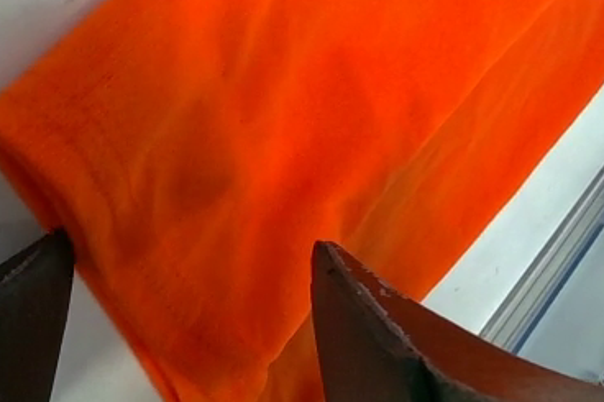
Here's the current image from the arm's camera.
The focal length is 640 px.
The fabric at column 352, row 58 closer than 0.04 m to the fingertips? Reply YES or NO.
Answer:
NO.
